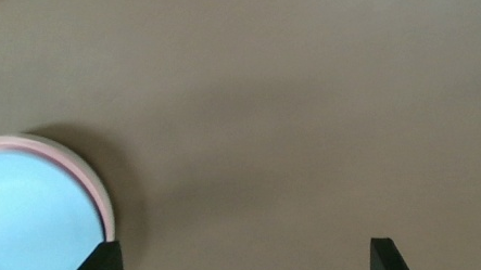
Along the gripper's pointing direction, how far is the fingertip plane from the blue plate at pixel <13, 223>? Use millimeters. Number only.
274
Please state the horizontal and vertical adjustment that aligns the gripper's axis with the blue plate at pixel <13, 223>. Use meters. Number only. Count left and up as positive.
0.267, -0.111
